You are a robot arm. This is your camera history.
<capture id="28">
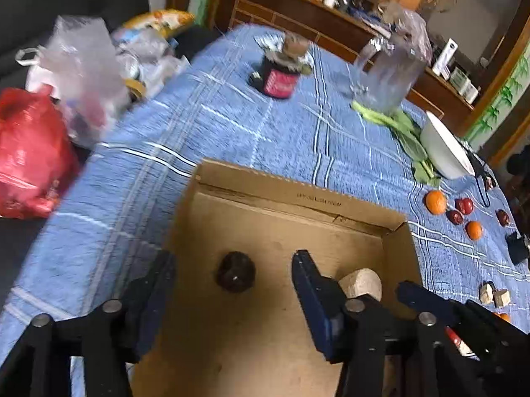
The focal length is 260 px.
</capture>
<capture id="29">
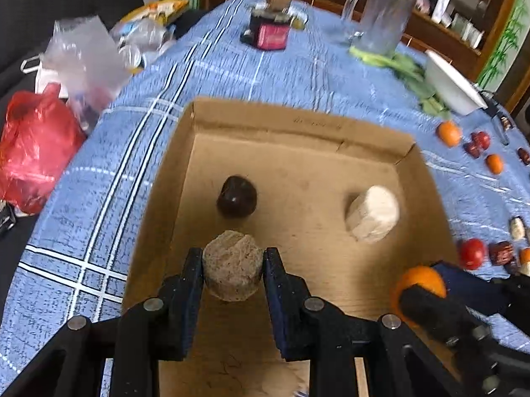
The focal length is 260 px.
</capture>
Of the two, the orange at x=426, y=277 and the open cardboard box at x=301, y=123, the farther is the open cardboard box.
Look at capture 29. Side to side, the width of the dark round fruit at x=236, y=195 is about 2.5cm.
